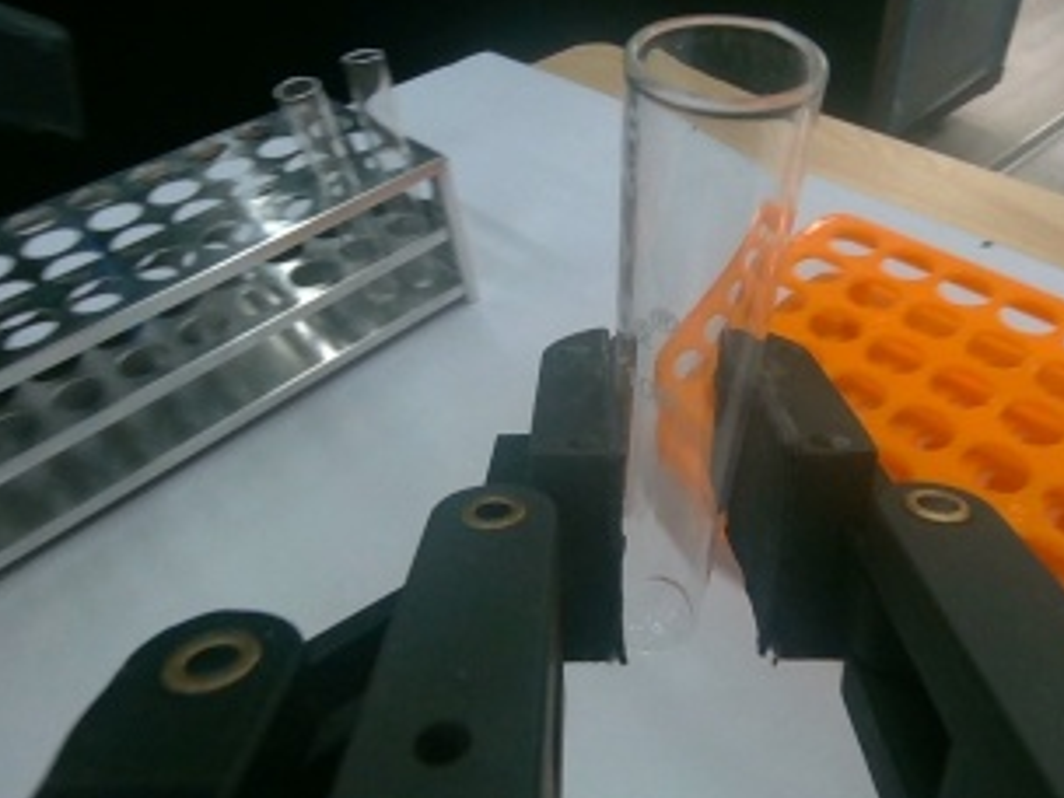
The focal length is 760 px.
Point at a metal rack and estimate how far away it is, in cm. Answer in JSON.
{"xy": [99, 330], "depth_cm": 24.5}
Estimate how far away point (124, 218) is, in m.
0.288
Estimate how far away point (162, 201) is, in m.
0.294
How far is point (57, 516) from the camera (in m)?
0.264
